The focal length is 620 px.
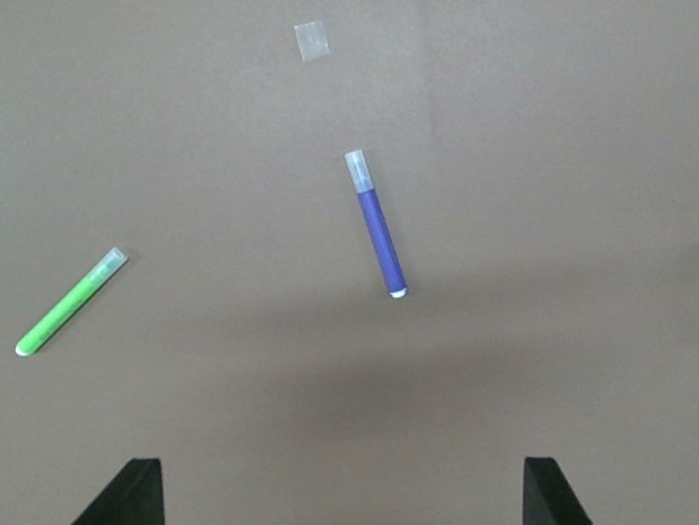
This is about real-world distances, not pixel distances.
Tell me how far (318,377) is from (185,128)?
24.8 centimetres

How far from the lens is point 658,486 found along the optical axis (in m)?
0.555

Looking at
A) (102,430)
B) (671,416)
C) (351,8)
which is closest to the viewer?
(351,8)

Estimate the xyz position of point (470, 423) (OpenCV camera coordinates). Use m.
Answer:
(0.111, 0.146, 0.557)

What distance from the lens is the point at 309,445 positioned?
0.571m

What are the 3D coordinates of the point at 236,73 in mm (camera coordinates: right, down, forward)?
(-96, -161, 521)

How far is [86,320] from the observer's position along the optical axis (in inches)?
22.29

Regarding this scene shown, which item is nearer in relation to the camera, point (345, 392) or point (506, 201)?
point (506, 201)

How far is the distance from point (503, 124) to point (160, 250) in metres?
0.319

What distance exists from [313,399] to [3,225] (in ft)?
1.038

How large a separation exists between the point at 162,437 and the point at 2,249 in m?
0.222

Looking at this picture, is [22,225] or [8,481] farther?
[8,481]

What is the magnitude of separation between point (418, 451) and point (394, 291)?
154 millimetres

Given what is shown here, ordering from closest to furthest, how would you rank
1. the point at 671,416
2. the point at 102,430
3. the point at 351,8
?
1. the point at 351,8
2. the point at 671,416
3. the point at 102,430

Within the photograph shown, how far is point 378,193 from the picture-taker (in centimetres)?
52.9

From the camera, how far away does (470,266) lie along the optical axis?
0.534 meters

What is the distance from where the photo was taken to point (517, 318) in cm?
53.9

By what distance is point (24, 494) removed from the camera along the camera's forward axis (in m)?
0.598

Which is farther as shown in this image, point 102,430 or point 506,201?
point 102,430

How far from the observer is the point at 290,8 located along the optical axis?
50.9cm

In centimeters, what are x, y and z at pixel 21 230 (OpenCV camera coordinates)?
(-29.1, -2.9, 55.6)

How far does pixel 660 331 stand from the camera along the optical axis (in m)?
0.532

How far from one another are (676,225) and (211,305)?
0.415m
